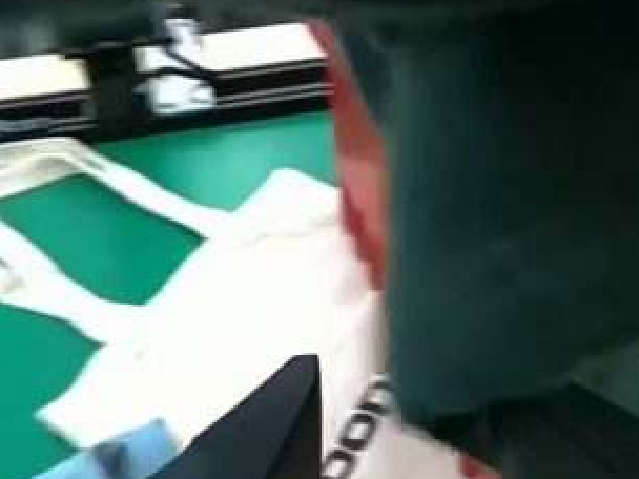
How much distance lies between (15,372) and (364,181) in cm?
27.1

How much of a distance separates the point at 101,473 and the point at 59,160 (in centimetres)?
37.9

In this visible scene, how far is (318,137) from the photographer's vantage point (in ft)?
2.161

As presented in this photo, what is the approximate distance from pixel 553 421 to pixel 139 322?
0.444 metres

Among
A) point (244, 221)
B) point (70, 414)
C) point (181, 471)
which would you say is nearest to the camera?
point (181, 471)

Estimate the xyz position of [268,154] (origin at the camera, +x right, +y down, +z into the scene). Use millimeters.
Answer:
(-48, -78, 639)

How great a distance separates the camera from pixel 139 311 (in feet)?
1.634

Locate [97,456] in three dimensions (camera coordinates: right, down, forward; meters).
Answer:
(-0.110, 0.108, 0.333)

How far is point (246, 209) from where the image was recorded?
0.577 metres

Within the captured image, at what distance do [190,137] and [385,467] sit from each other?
1.264 ft

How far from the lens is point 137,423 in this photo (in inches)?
16.81

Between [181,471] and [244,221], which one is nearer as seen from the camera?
[181,471]

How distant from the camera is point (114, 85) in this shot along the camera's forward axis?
2.095 ft

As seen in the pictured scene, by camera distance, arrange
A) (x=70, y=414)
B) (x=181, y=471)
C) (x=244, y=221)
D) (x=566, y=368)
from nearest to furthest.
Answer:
1. (x=181, y=471)
2. (x=566, y=368)
3. (x=70, y=414)
4. (x=244, y=221)

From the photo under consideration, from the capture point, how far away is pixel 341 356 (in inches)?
18.30

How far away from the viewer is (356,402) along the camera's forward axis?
0.437m

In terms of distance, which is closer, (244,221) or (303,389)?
(303,389)

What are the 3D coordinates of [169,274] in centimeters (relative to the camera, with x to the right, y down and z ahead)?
(-11.6, 2.7, 52.7)

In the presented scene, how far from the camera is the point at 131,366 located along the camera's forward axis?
0.462 m

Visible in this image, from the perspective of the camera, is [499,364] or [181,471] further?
[499,364]

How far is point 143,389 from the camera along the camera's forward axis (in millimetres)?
447

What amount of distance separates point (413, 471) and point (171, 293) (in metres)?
0.225
